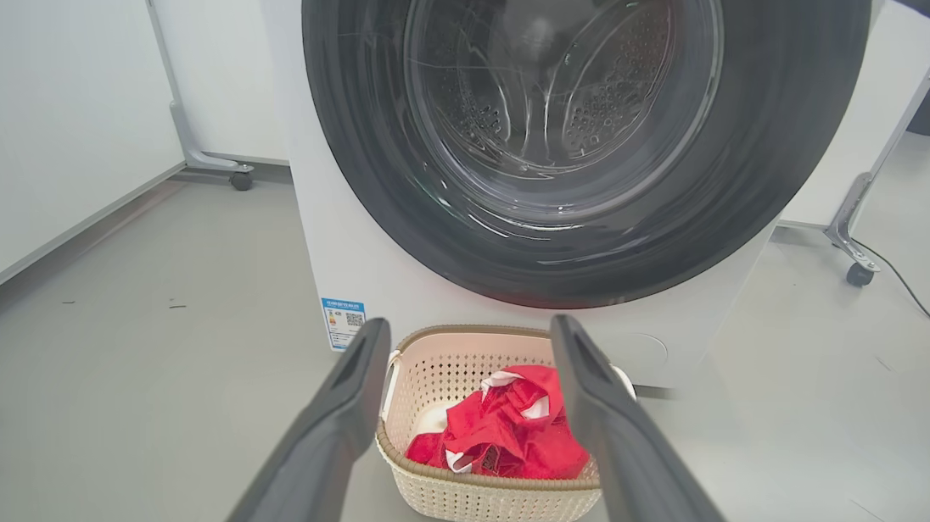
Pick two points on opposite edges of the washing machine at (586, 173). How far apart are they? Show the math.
Actual size ≈ 55.8 cm
Endpoints: (292, 173), (809, 173)
Size in the image = 809 - 292 = 517 px
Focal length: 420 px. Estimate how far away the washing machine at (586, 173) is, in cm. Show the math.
Distance from the camera = focal length · actual size / size in the image = 420 · 55.8 / 517 = 45.3 cm
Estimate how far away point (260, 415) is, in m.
0.53
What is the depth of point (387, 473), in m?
0.52
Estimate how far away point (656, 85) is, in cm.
43.1
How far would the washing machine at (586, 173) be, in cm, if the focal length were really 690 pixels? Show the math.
Distance from the camera = focal length · actual size / size in the image = 690 · 55.8 / 517 = 74.5 cm
